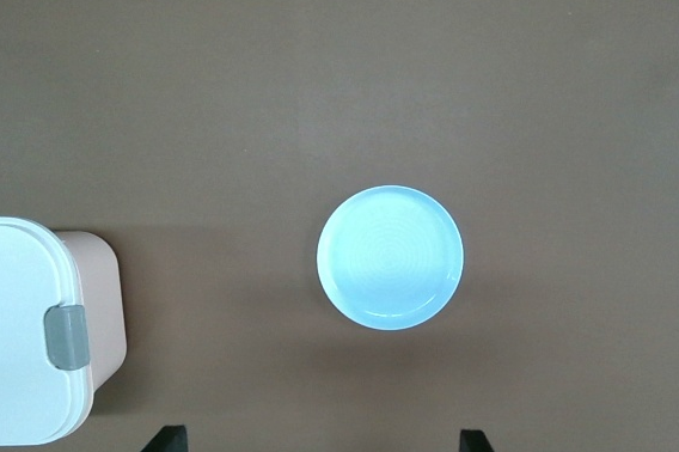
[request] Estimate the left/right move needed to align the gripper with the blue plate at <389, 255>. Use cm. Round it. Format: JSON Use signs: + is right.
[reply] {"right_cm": 5}
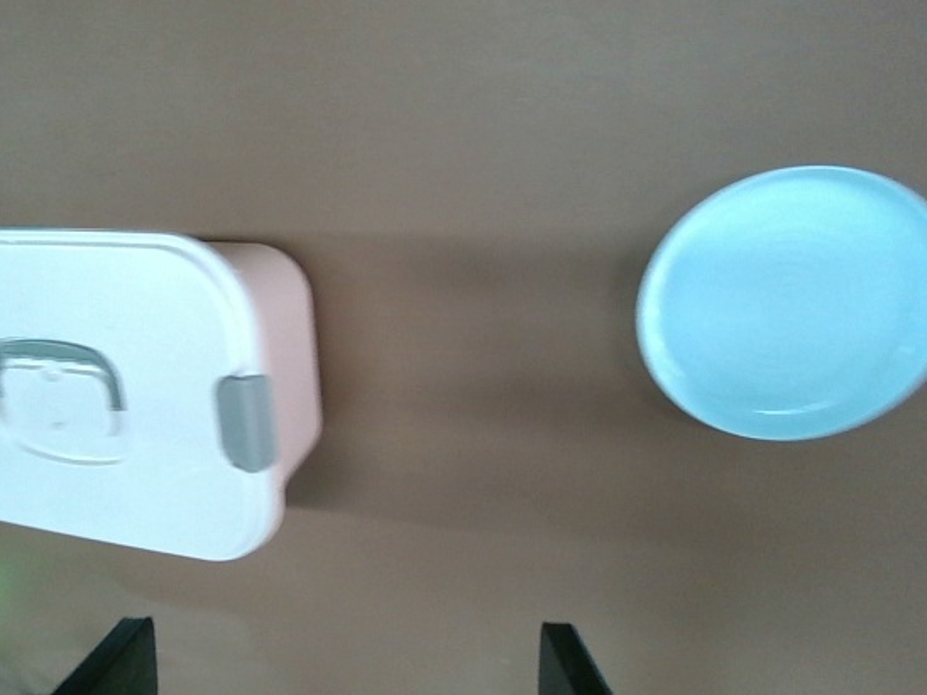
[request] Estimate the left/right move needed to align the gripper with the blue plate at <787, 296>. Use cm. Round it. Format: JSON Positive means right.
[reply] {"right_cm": 28}
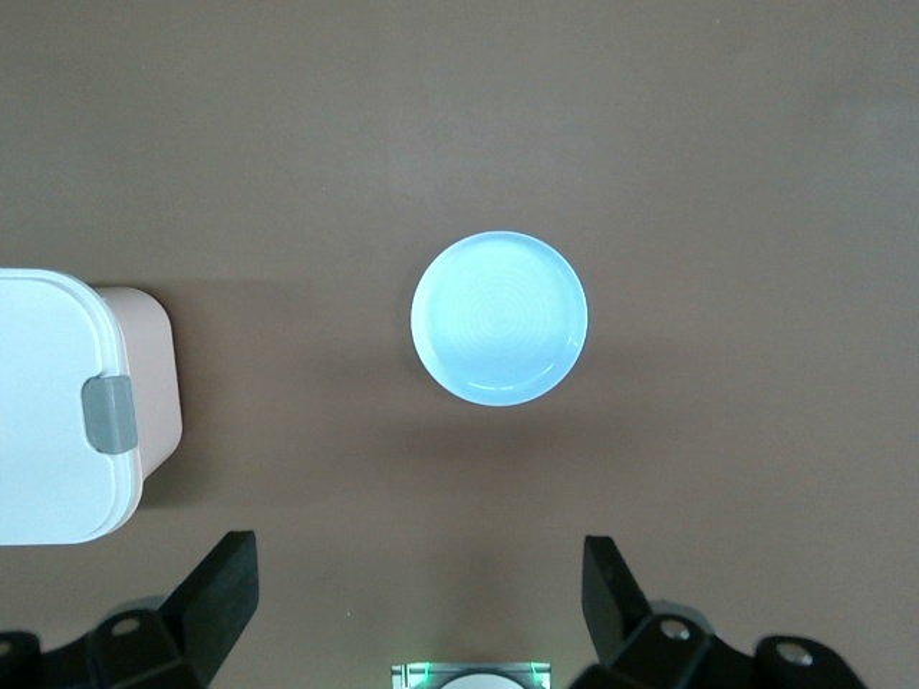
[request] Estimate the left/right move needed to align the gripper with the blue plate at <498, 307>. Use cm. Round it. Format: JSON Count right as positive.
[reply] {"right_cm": 5}
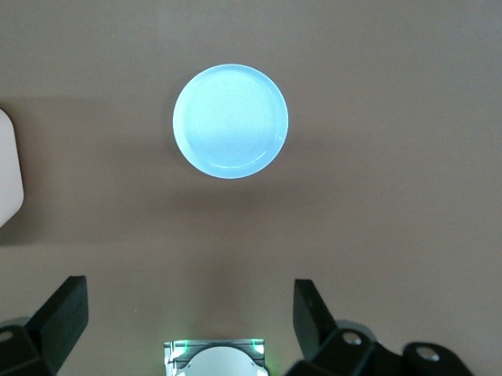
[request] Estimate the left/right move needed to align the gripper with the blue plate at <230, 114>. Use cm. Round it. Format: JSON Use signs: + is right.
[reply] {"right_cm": 4}
